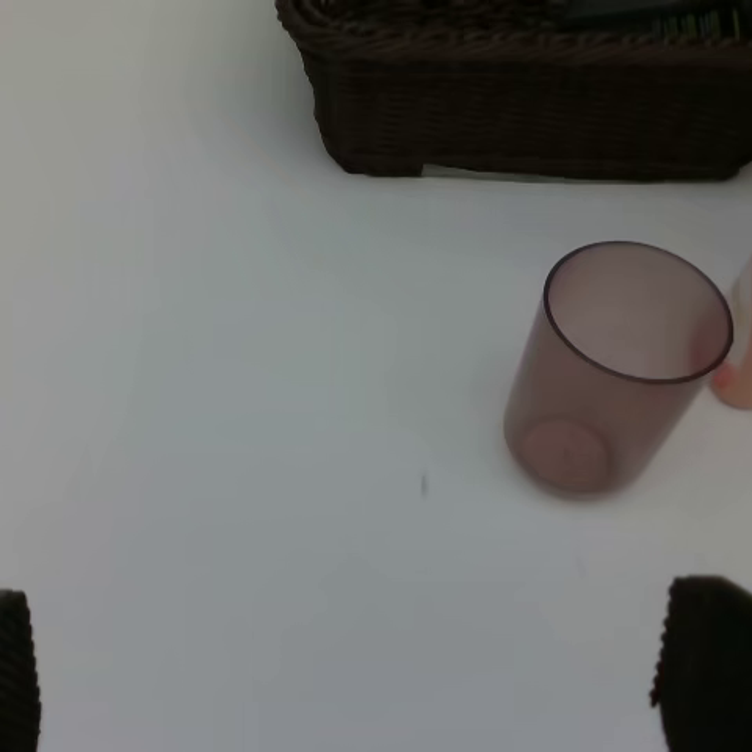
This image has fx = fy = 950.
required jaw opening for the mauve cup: 6.8 cm
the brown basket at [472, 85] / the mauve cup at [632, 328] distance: 15.8 cm
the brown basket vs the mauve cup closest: the mauve cup
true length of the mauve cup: 11.3 cm
